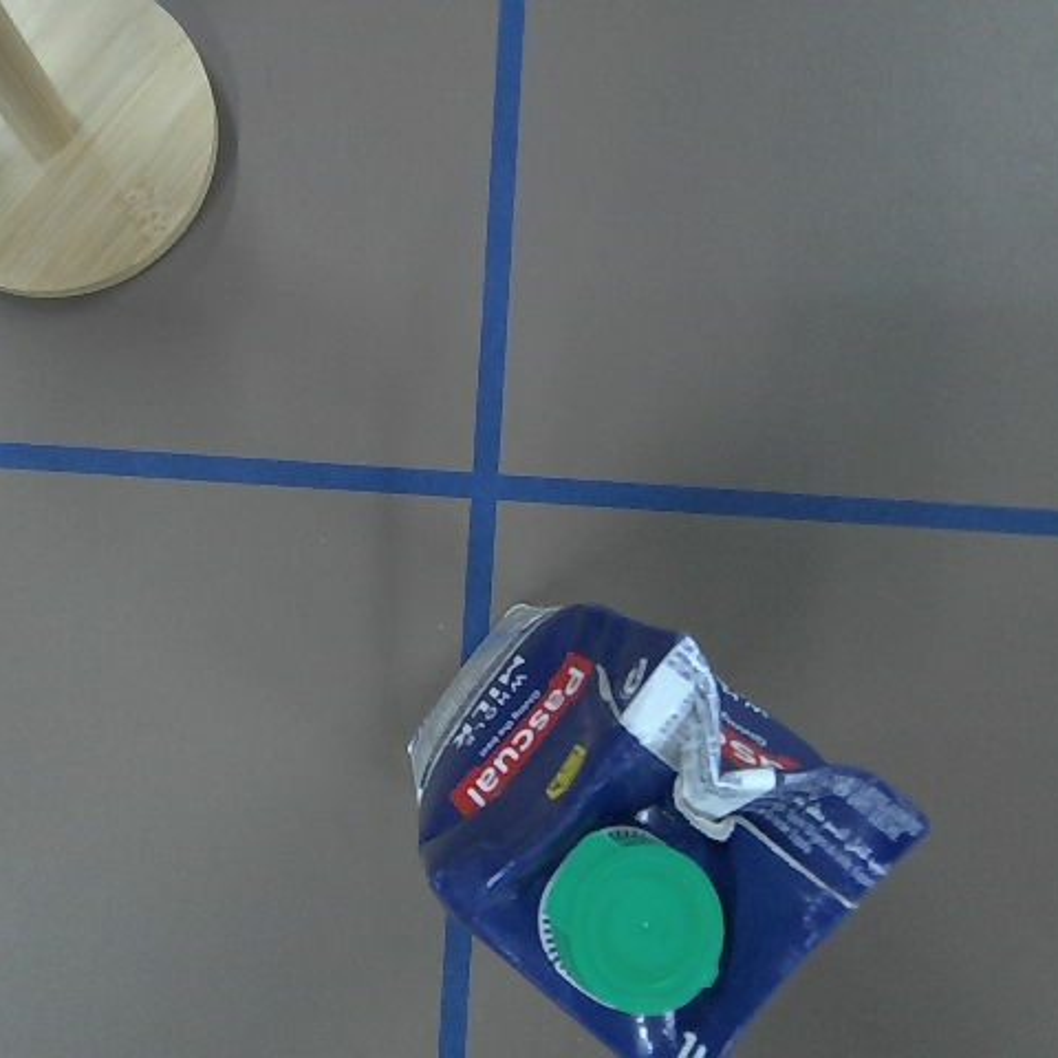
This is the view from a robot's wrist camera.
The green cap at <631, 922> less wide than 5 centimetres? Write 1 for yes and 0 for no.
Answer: 1
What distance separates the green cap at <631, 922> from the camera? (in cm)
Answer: 18.4
